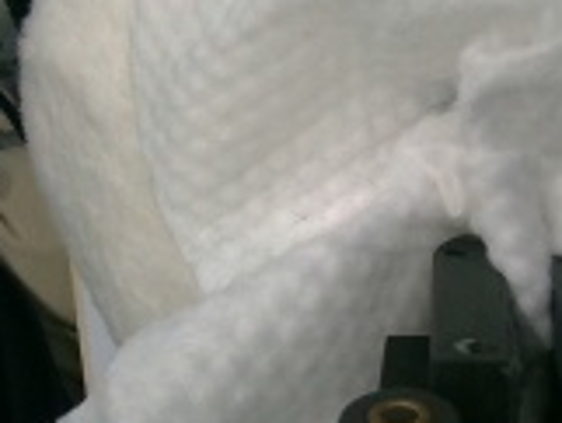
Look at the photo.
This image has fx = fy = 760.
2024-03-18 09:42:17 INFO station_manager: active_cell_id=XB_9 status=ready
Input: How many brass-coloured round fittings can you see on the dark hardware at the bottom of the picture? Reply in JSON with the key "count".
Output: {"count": 1}
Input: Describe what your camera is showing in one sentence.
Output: Folds of white, bumpy-textured fabric fill most of the view, with a smoother cream-white strip on the left and dark gripper parts at the lower right.
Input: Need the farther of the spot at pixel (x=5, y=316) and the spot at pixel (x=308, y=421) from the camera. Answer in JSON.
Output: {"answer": "spot at pixel (x=5, y=316)"}
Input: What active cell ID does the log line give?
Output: XB_9
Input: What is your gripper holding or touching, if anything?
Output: It seems to be touching white textured fabric.
